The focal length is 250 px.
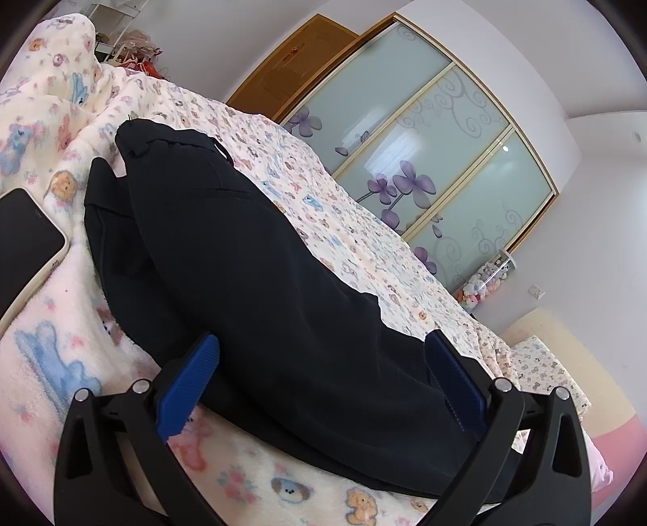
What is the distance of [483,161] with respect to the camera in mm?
1872

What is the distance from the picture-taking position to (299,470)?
0.346ft

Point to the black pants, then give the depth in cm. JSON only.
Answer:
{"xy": [250, 259], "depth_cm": 16.2}

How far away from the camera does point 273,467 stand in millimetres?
97

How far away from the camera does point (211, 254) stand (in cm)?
13.7

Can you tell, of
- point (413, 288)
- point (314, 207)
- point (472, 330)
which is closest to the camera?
point (314, 207)

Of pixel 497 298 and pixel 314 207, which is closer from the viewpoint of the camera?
pixel 314 207

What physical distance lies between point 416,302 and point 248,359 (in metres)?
0.546

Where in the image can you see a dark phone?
(24, 250)

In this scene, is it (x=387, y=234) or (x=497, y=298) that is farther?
(x=497, y=298)

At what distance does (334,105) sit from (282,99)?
0.608 meters

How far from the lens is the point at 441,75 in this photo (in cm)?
166.7

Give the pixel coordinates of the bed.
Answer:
(364,238)

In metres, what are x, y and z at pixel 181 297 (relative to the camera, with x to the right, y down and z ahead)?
(-0.076, 0.018, 0.117)

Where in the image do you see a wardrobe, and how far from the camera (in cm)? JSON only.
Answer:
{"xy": [437, 162], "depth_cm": 197.5}

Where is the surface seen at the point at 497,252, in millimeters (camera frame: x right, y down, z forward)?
(1726, -119, 2014)

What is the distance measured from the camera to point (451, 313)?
1091 millimetres

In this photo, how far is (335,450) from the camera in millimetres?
124

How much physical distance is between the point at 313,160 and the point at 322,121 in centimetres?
130.7

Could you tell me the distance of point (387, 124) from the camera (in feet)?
6.384

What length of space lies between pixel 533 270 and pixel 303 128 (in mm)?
2519
